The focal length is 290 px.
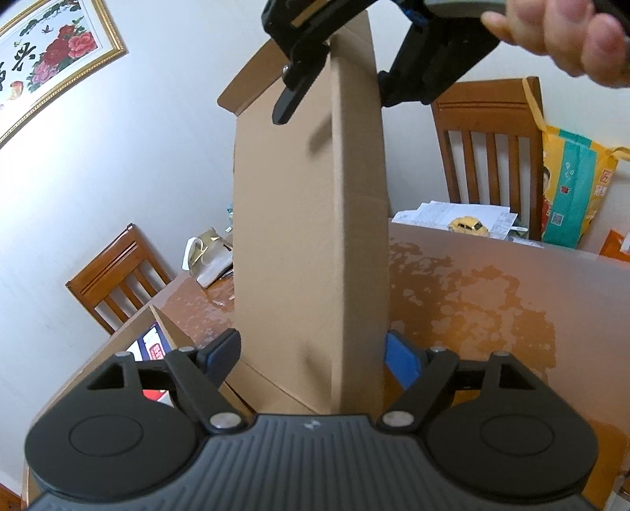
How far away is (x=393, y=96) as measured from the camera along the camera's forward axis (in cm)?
15.2

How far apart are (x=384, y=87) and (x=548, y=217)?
65.8cm

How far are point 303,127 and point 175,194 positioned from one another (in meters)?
1.09

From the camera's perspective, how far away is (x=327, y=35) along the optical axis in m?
0.11

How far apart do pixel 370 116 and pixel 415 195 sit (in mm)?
1094

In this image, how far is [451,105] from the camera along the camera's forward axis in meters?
0.70

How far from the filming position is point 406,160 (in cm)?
106.3

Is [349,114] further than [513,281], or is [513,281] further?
[513,281]

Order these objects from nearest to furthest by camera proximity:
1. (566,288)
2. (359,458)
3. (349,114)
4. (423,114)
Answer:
(359,458)
(349,114)
(566,288)
(423,114)

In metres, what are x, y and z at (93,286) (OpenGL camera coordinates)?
(-0.856, -0.088, -0.908)

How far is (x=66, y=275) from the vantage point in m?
0.88

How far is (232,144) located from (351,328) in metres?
1.26

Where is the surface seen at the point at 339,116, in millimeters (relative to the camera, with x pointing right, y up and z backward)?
(12, 71, -129)

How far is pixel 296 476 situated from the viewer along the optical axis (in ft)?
0.14

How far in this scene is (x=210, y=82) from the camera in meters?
1.05

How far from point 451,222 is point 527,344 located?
0.55m

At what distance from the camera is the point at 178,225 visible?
1.14 m

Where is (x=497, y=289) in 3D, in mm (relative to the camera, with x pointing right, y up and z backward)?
(189, -26, -260)

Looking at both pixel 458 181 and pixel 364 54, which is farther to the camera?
pixel 458 181

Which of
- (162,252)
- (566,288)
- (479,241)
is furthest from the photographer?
(162,252)

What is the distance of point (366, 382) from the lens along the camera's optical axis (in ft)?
0.43

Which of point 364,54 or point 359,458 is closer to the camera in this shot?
point 359,458

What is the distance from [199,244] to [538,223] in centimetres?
79.2
